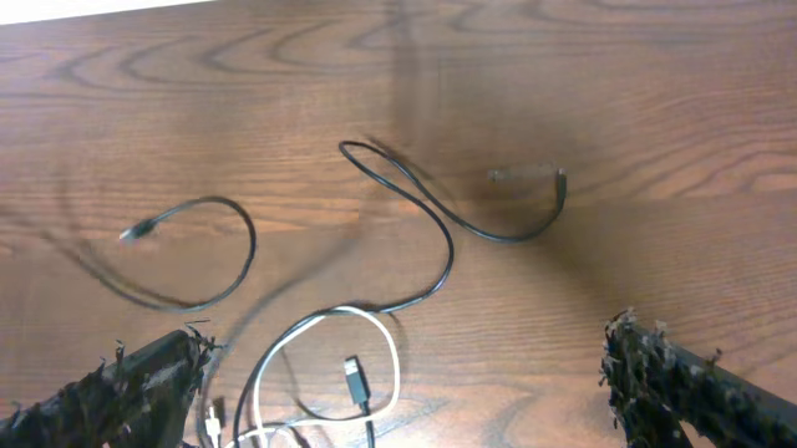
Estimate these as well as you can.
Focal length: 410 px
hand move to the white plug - Left 176 millimetres, down 262 millimetres, forward 195 millimetres
